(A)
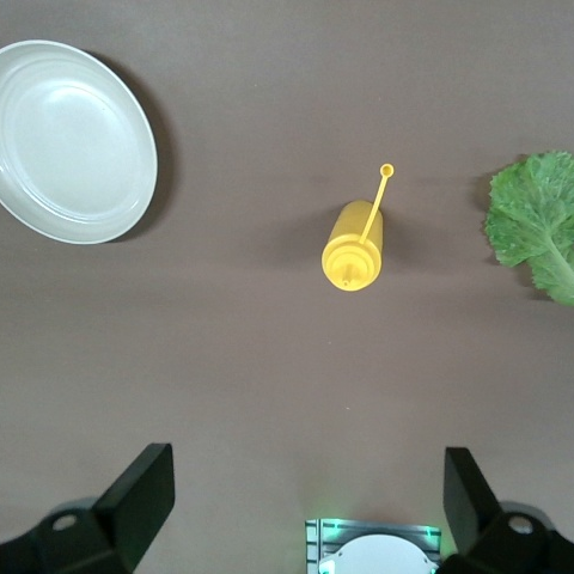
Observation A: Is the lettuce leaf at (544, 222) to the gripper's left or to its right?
right
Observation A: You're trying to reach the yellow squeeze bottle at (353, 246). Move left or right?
right
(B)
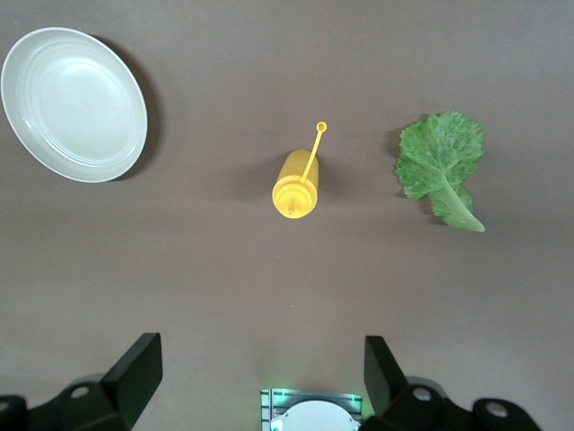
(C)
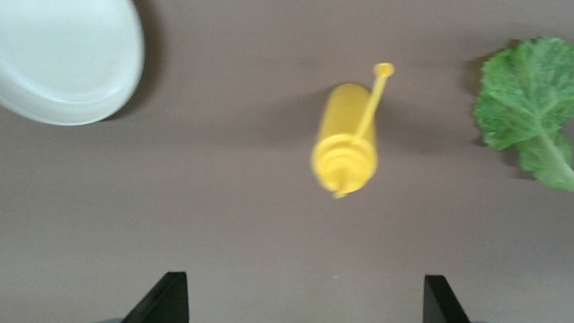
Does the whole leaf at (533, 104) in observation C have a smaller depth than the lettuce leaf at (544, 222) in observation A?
yep
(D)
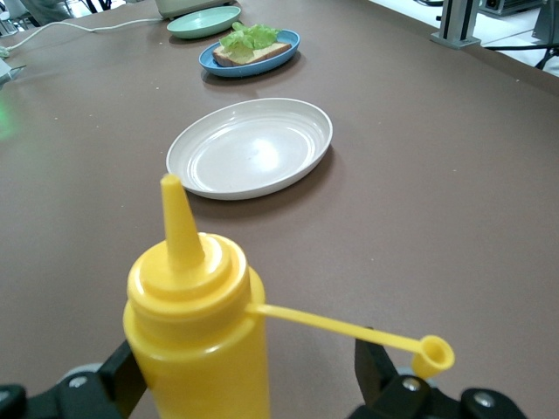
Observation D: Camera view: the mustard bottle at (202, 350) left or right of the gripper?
left
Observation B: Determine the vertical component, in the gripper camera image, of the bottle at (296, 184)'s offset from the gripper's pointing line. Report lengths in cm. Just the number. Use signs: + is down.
-7.1
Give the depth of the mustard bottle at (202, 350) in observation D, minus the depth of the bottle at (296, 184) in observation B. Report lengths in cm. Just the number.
-23.5
